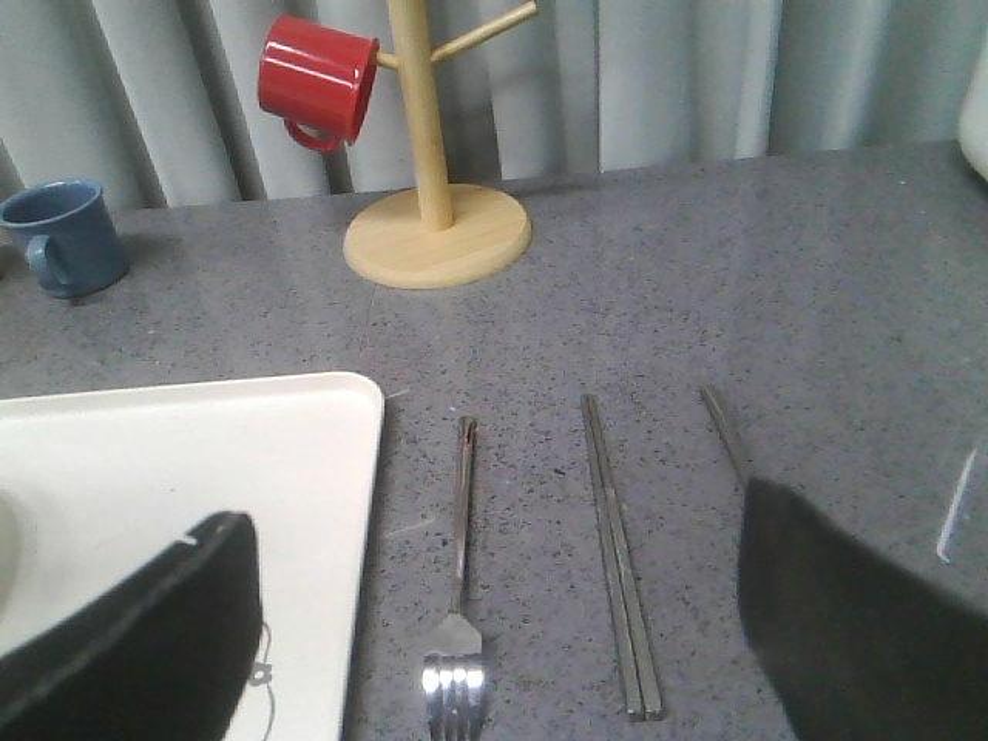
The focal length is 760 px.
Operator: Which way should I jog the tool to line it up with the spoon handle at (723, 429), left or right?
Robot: Right.
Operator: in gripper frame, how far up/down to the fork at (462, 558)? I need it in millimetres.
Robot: Down by 148 millimetres.
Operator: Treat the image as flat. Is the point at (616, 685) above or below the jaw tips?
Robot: Below.
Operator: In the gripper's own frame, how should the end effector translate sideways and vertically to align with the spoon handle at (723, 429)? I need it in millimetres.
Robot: Right by 122 millimetres; down by 113 millimetres.
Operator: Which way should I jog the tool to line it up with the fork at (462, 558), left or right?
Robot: Left.
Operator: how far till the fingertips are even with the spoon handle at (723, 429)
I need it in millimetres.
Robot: 275 millimetres.
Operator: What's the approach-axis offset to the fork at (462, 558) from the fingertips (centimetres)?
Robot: 20.7 centimetres.
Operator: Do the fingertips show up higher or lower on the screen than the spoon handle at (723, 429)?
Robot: Lower.
